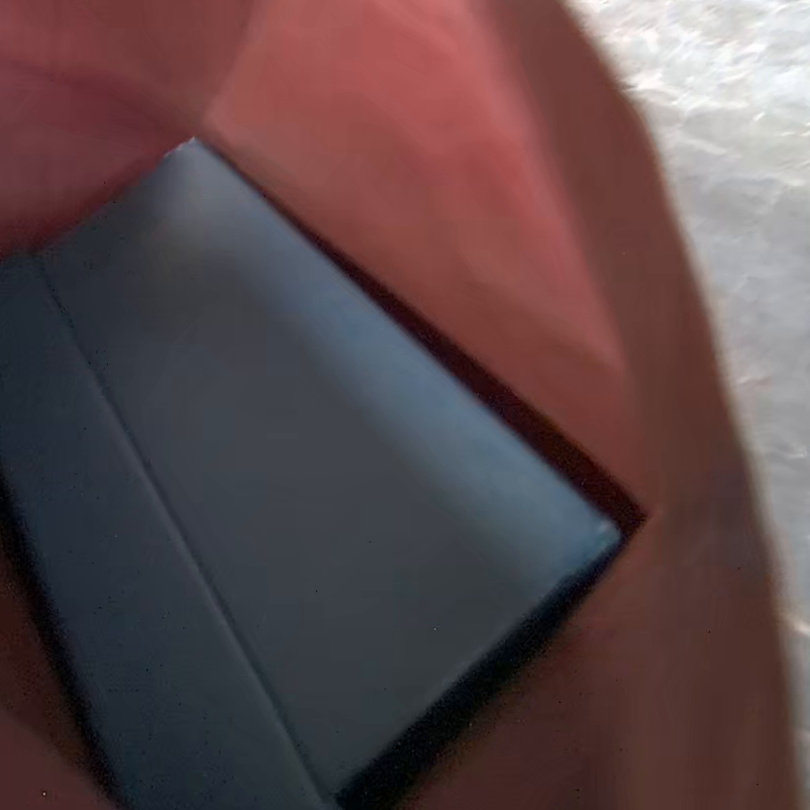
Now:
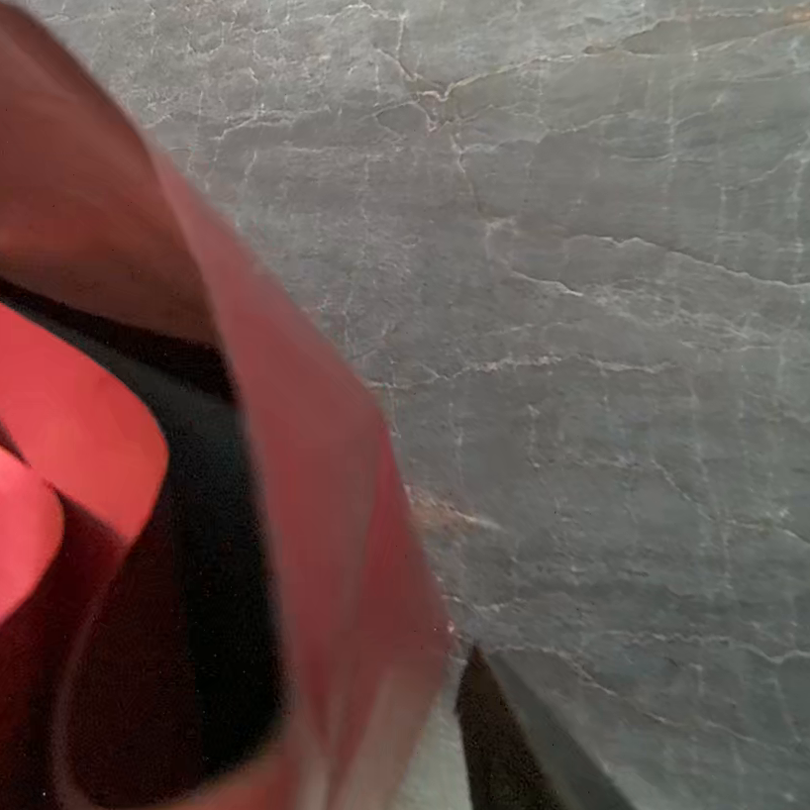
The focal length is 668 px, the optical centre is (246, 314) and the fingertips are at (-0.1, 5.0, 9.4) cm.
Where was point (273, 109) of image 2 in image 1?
[669, 86]
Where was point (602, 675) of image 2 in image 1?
out of view
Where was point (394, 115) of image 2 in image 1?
out of view
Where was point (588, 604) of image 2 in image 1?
out of view
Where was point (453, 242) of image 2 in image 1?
out of view
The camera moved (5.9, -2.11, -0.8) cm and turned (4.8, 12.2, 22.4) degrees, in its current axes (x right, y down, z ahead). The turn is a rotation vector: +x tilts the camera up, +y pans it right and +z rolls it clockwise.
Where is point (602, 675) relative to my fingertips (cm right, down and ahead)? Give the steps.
In image 1: out of view, so can't triangulate
Depth by eye ≈ 17.9 cm
Right of the camera ≈ 9.5 cm
Down from the camera ≈ 9.1 cm
From the fingertips = (right, down, depth) - fingertips = (9.5, 9.1, 17.9) - (-0.1, 5.0, 9.4) = (9.6, 4.1, 8.5) cm
If I closed now, would that point be between the fingertips? no
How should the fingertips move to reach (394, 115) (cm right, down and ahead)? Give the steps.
In image 1: out of view, so can't triangulate
Depth by eye ≈ 29.0 cm
Right of the camera ≈ 6.4 cm
Down from the camera ≈ -8.1 cm
From the fingertips = (right, down, depth) - fingertips = (6.4, -8.1, 29.0) - (-0.1, 5.0, 9.4) = (6.5, -13.1, 19.6) cm
If I closed now, would that point be between the fingertips? no
